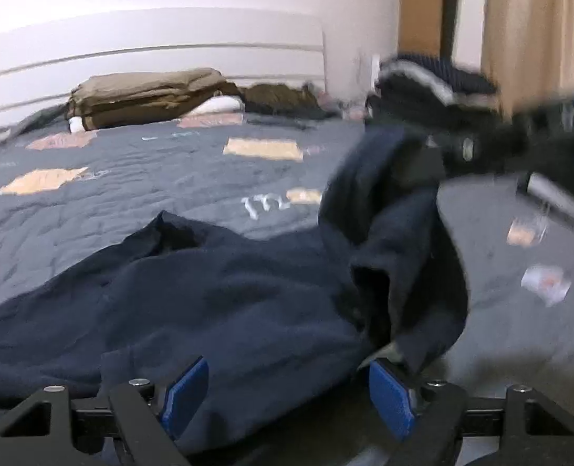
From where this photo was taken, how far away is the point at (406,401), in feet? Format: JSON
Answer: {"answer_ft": 0.3}
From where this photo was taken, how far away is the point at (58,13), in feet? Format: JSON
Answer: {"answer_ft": 4.3}
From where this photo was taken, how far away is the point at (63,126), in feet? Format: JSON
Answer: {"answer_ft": 4.2}
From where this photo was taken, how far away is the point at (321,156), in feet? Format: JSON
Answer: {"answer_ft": 2.9}
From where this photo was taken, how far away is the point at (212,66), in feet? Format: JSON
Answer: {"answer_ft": 5.5}
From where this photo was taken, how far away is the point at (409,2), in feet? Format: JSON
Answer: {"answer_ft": 6.2}
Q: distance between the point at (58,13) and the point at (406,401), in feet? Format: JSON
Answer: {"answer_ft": 6.2}
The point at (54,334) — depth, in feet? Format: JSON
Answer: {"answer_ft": 0.8}
